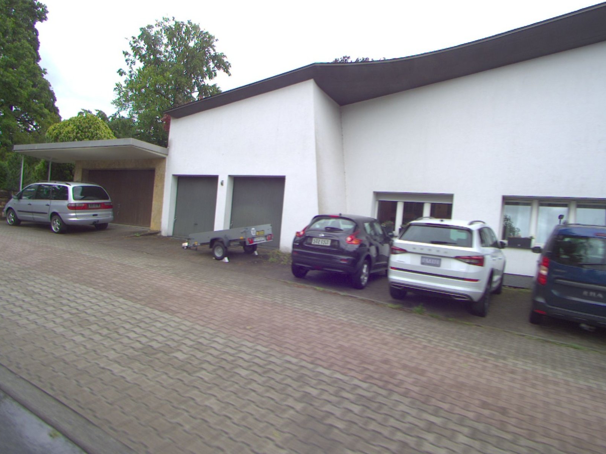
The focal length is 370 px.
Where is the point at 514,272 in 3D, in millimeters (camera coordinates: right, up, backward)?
(5812, -1224, -10080)

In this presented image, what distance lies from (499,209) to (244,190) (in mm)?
7915

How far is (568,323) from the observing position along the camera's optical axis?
665 cm

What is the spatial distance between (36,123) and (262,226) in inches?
1622

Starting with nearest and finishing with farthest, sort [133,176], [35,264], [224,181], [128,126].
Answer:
[35,264], [224,181], [133,176], [128,126]

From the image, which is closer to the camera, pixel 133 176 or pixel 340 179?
pixel 340 179

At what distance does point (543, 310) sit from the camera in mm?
5963

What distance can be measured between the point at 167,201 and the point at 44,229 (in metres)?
4.50

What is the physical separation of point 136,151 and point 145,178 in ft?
5.06

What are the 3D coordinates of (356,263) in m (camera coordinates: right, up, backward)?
(1.10, -0.72, -7.66)

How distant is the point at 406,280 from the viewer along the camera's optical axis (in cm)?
653

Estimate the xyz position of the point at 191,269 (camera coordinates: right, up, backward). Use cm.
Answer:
(-255, -93, -856)

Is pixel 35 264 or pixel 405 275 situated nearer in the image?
pixel 405 275

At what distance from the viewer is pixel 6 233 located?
11.6 metres

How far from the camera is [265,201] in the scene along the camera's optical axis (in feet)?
40.5

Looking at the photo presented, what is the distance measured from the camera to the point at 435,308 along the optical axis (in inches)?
276

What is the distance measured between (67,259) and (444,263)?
7.76m

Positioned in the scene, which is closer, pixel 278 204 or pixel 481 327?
pixel 481 327

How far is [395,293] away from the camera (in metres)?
7.30

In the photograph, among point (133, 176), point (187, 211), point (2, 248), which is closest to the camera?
point (2, 248)

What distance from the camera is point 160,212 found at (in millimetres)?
14394

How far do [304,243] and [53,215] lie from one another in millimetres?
10382

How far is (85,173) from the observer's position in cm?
1730
